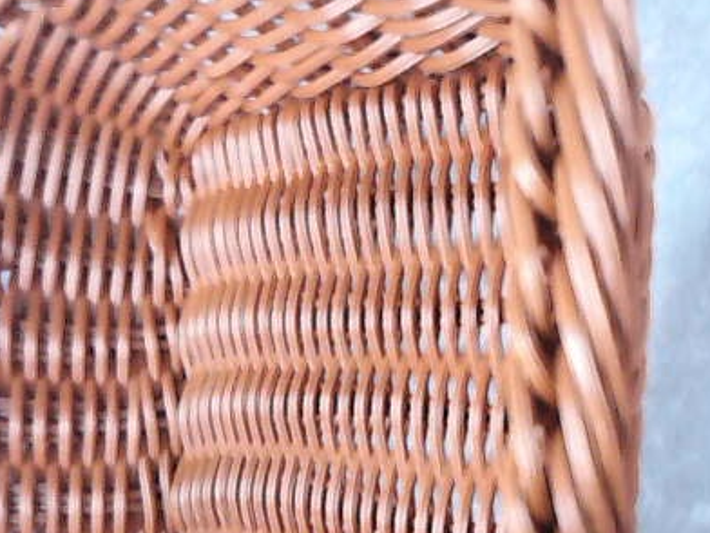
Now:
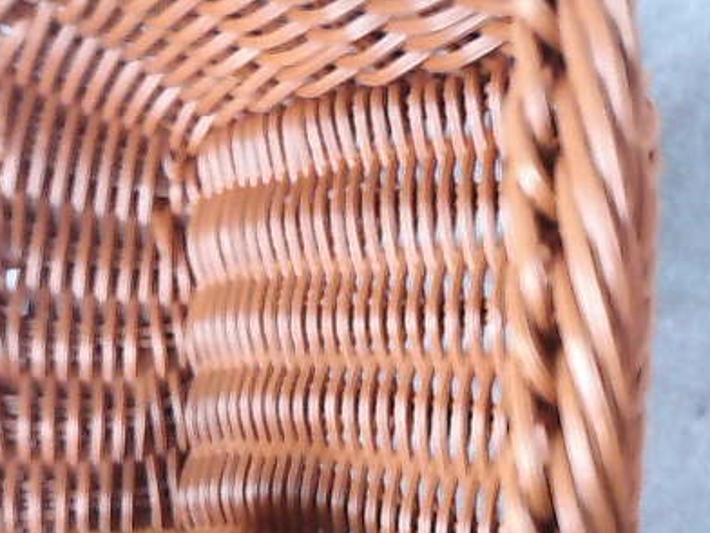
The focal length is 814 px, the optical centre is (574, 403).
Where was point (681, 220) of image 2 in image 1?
hidden
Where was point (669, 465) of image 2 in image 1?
out of view
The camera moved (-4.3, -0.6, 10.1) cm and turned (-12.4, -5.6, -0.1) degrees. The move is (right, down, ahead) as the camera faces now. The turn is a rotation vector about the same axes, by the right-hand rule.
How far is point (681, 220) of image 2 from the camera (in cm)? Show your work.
Match in image 1: hidden, so can't triangulate
Estimated depth ≈ 33.0 cm
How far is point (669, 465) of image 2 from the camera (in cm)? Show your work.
Match in image 1: out of view, so can't triangulate
Estimated depth ≈ 31.4 cm
